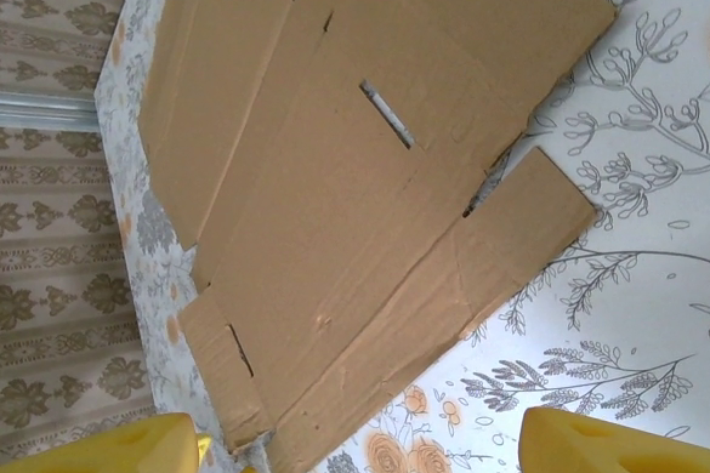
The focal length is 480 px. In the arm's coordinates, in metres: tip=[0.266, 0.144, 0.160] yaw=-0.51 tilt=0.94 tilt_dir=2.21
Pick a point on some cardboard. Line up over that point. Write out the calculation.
Cardboard: at (345, 265)
Spot straight below the gripper: (649, 315)
Gap right in the image: about -0.186 m
Gap up in the image: about 0.003 m
Image right, in the arm's axes = (cos(yaw), sin(yaw)) = (cos(-0.51), sin(-0.51)) = (0.873, -0.488)
Image up, in the arm's axes = (-sin(yaw), cos(yaw)) = (0.488, 0.873)
Move = gap right * image right + gap up * image up = -0.186 * (0.873, -0.488) + 0.003 * (0.488, 0.873) = (-0.161, 0.093) m
New position = tip + move = (0.266, 0.144) + (-0.161, 0.093) = (0.105, 0.237) m
Distance to move = sqrt((-0.161)^2 + 0.093^2) = 0.186 m
Lined up before the move (within 0.02 m)? 0.186 >= 0.02, so no
